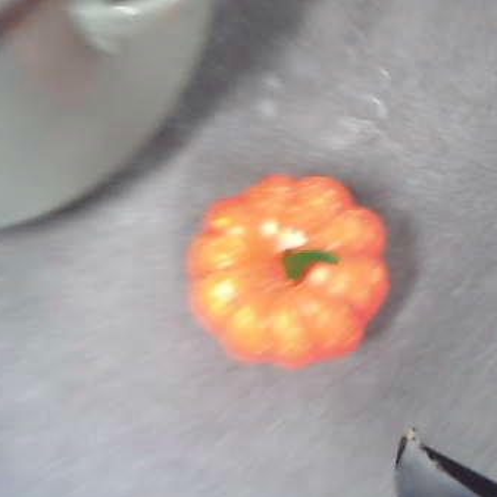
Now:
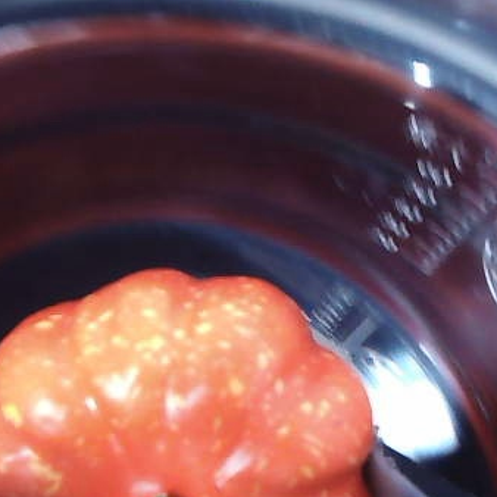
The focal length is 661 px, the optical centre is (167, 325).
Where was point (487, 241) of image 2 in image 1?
out of view
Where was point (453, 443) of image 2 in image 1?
out of view
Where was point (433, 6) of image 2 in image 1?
out of view
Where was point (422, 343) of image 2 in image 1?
out of view
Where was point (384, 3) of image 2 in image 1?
out of view
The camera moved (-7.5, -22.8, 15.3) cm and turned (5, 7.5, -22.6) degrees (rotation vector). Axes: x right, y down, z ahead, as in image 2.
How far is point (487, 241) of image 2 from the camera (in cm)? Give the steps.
In image 1: out of view, so can't triangulate
Depth by eye ≈ 15.2 cm
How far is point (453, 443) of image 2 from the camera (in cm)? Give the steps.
In image 1: out of view, so can't triangulate
Depth by eye ≈ 18.2 cm
